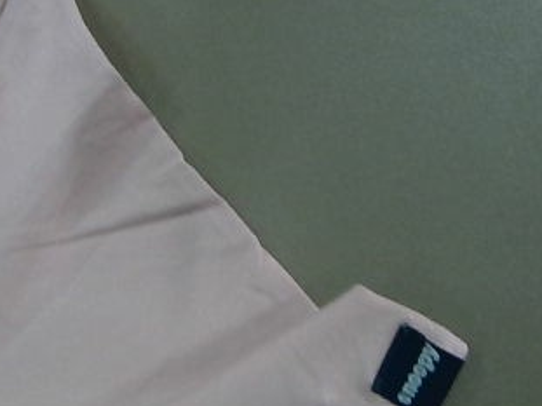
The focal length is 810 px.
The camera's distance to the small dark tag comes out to 225mm.
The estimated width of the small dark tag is 19mm.
